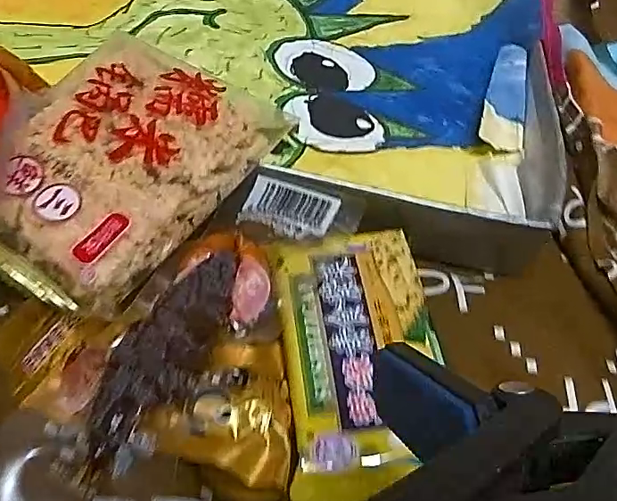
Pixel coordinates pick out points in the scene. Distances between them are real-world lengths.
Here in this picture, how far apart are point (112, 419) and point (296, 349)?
0.204 feet

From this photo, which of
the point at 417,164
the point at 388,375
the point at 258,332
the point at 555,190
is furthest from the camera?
the point at 417,164

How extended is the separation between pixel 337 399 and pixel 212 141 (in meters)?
0.096

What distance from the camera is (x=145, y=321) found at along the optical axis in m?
0.197

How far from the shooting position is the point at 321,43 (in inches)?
13.99

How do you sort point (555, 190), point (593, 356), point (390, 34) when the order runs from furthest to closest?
point (390, 34) → point (555, 190) → point (593, 356)

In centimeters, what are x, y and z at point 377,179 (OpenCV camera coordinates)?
(3.1, -3.1, 29.5)

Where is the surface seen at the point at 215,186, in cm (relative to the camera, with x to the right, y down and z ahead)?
(-3.1, -2.1, 22.1)

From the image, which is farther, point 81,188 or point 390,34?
point 390,34

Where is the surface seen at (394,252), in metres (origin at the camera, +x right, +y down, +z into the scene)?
(0.031, 0.001, 0.241)

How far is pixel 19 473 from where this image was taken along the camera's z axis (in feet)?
0.542

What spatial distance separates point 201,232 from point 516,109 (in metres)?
0.183

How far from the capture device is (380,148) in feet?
1.011

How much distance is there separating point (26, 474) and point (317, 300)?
10.9 cm

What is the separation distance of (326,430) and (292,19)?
252mm

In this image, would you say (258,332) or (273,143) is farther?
(273,143)

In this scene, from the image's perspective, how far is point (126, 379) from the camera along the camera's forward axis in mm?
184

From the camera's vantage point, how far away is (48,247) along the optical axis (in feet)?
0.645

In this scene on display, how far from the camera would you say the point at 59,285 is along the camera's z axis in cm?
19.7

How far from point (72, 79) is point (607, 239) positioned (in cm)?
23.6

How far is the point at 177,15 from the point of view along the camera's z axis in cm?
35.3

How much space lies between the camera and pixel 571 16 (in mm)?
417

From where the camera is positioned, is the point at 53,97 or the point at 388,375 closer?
the point at 388,375
